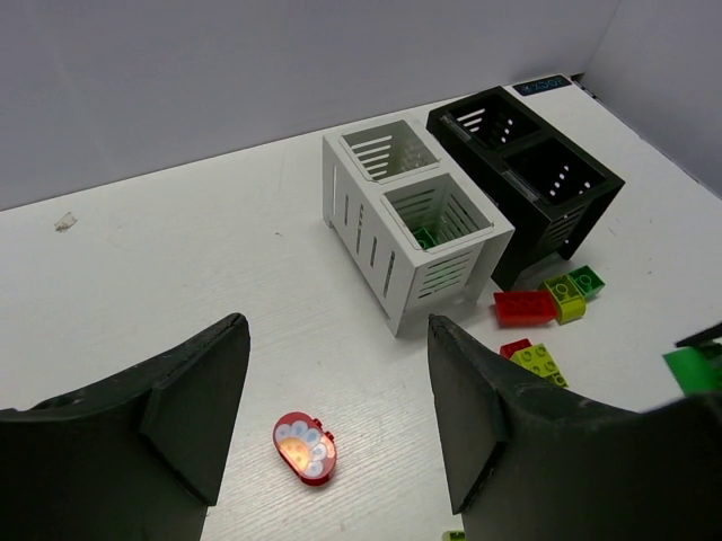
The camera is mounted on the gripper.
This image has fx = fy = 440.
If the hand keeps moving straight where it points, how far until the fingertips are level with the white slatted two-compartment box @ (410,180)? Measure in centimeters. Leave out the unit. 25.8
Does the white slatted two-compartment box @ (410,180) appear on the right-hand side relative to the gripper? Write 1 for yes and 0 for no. 1
